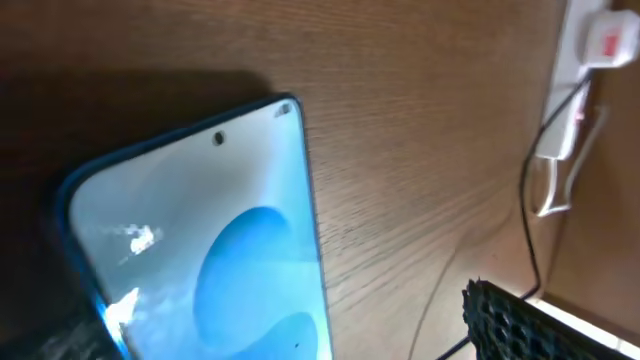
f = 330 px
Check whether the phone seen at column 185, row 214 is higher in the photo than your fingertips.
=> Yes.
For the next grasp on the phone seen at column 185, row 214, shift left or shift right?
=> Left.
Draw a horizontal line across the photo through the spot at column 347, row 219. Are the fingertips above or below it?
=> Below.
